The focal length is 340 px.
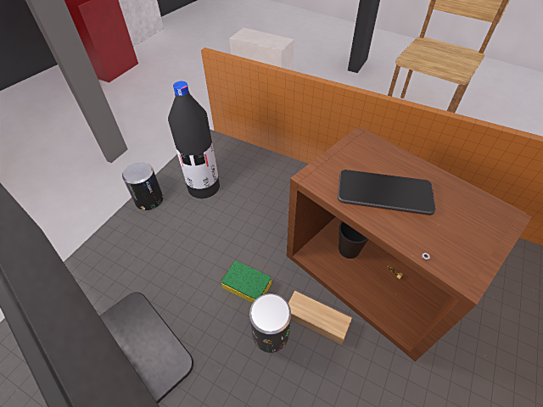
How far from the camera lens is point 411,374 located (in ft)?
2.100

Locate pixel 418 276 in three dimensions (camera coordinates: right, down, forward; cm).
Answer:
(32.2, 16.0, 75.0)

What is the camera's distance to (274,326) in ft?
1.931

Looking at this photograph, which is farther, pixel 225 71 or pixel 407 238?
pixel 225 71

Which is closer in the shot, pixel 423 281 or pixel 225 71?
pixel 423 281

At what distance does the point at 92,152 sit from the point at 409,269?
217.4cm

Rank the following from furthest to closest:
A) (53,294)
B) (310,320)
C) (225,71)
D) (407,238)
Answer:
(225,71) → (310,320) → (407,238) → (53,294)

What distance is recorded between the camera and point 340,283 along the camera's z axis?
74.1 cm

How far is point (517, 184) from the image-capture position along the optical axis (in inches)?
31.70

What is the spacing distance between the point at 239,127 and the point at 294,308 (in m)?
0.652

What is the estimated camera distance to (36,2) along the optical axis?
148.7 centimetres

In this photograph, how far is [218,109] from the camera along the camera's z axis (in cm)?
111.8

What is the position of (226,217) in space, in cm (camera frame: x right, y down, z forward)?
(-11.7, 3.6, 88.2)

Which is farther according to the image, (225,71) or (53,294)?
(225,71)

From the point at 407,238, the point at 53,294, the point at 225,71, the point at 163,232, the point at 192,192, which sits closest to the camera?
the point at 53,294

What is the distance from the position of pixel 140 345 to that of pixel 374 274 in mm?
504

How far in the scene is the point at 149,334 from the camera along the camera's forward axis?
2.234 feet

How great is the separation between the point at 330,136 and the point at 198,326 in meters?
0.606

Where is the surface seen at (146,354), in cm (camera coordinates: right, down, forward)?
(-23.9, 29.0, 65.6)

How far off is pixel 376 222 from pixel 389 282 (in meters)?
0.260

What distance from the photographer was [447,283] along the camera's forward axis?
0.474 metres

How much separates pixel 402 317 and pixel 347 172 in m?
0.325

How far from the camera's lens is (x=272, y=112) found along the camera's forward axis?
1014mm
